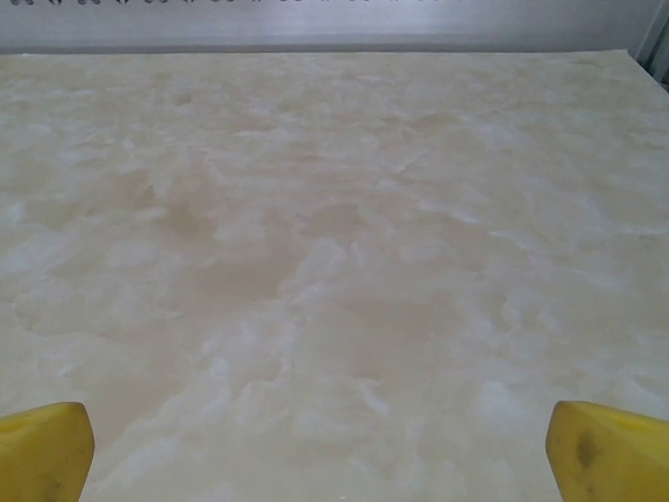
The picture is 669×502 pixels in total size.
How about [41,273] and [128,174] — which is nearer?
[41,273]

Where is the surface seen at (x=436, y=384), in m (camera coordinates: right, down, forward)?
(0.042, 0.055, 0.191)

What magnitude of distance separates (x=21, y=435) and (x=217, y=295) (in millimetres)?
148

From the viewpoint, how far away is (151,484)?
16.2 cm

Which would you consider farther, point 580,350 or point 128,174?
point 128,174

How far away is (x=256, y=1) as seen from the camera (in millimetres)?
404

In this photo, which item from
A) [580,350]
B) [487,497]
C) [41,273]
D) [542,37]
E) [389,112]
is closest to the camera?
[487,497]

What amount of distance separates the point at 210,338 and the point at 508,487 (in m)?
0.13

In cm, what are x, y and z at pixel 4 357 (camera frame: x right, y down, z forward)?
(-14.4, 4.7, 19.5)

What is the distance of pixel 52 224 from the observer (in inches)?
9.99

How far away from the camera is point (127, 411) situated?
0.18m

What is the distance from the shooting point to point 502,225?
0.26 metres

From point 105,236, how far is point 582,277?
250 millimetres

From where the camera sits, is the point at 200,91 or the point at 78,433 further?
the point at 200,91

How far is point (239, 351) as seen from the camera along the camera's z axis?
200 mm

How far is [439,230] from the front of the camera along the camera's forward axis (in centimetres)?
25.5

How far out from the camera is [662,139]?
320 millimetres

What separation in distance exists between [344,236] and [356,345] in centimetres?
6.9

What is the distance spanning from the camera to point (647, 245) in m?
0.25

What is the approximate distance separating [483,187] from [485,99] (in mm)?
111

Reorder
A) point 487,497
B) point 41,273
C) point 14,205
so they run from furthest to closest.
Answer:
1. point 14,205
2. point 41,273
3. point 487,497

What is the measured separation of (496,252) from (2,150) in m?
0.32

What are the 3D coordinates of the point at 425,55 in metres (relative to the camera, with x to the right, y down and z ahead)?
(0.080, -0.171, 0.408)
